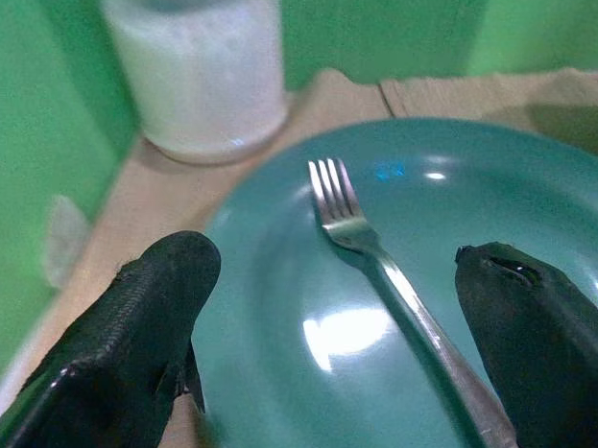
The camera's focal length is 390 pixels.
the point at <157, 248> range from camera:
86 mm
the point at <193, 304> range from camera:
87 mm
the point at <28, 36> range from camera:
191 mm
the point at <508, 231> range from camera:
206 mm
